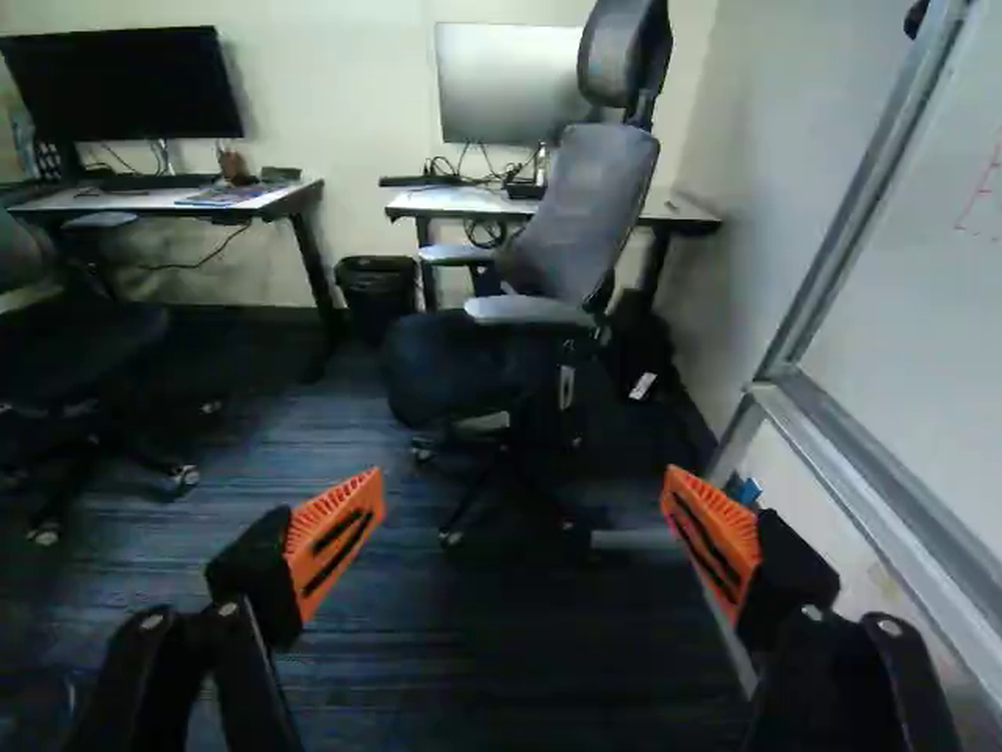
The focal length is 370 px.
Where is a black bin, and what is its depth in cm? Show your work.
Pixel: (378, 282)
Edges: (375, 256), (375, 343)
Apparent span = 343 - 256 = 87 px
Actual span ≈ 43.1 cm
Distance from the camera = focal length * actual span / apparent span = 370 * 43.1 / 87 = 183.3 cm
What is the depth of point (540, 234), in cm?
94.4
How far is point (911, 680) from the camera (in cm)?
8.3
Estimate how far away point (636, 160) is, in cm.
73.4
